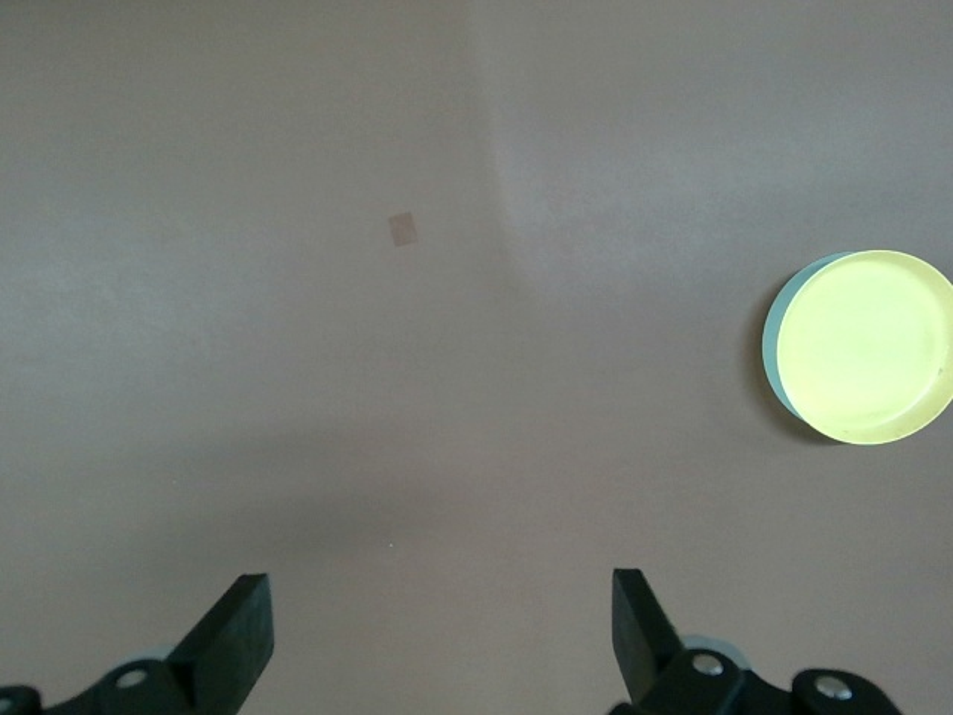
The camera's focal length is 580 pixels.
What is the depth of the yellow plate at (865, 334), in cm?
56.8
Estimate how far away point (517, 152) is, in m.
0.552
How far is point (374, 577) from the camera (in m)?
0.591
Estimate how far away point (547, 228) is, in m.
0.559
